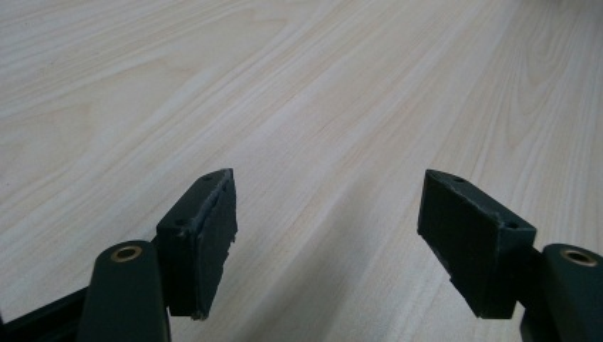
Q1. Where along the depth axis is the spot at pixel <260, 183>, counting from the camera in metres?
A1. 0.143 meters

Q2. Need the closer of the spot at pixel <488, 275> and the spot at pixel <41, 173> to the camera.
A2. the spot at pixel <488, 275>

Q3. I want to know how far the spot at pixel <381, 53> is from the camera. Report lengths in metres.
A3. 0.214 meters

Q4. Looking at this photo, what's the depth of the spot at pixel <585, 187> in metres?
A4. 0.186 meters

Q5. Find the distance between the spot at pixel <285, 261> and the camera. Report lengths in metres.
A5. 0.126 meters

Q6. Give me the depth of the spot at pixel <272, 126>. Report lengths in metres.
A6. 0.161 meters

